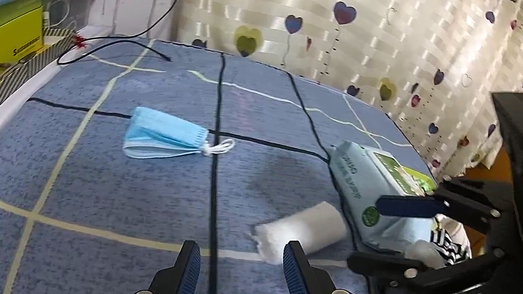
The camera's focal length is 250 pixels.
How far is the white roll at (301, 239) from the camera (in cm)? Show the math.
Real size ≈ 3.9 cm
Edges: (293, 214), (307, 254)
Size in the image = sqrt((307 - 293)^2 + (254 - 214)^2) = 42 px
Distance from the camera = focal length * real size / size in the image = 250 * 3.9 / 42 = 23.2 cm
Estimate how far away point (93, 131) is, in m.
0.25
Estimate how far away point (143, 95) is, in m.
0.32
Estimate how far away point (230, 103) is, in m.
0.37
